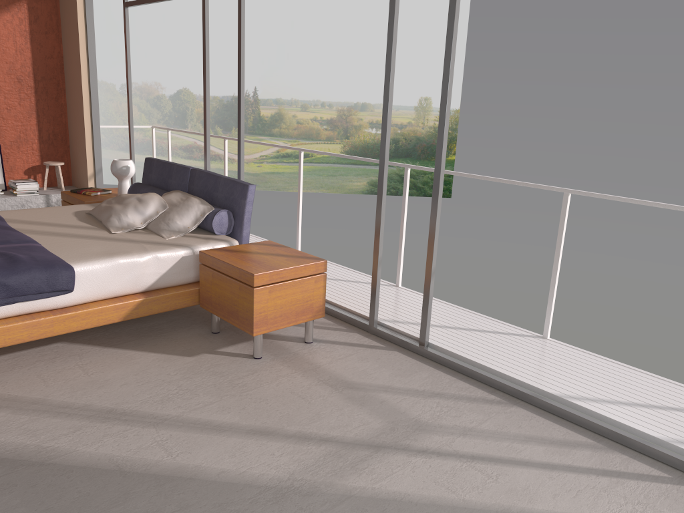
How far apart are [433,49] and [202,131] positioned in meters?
9.75

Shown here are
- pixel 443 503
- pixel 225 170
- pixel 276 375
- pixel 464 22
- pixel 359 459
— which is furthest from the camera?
pixel 464 22

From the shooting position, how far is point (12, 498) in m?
2.31

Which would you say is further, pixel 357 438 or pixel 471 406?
pixel 471 406

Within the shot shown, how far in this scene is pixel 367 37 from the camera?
23097mm

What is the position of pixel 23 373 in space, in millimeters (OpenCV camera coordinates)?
(-1782, 651, 3309)

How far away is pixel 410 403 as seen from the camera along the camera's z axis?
10.5 ft

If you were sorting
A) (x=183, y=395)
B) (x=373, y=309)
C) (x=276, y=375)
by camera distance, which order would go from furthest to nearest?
(x=373, y=309) → (x=276, y=375) → (x=183, y=395)

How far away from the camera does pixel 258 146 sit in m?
24.0

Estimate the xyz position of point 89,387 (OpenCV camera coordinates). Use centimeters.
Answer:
(-136, 71, 319)

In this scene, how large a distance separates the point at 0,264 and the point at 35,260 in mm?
178

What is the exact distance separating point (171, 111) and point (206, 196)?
20.4 metres

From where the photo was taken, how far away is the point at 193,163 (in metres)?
24.0

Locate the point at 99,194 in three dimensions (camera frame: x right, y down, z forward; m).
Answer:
(-2.30, -0.59, 5.62)

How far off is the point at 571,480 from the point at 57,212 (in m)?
4.16

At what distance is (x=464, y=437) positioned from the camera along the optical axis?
2894 millimetres

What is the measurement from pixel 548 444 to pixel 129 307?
250cm

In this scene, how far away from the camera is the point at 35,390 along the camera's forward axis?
313 cm

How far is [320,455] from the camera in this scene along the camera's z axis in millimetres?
2684

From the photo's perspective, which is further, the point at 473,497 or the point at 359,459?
the point at 359,459

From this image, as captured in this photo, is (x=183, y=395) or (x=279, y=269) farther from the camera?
(x=279, y=269)

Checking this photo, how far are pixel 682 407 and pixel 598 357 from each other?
0.64m

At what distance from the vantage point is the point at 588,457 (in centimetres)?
278
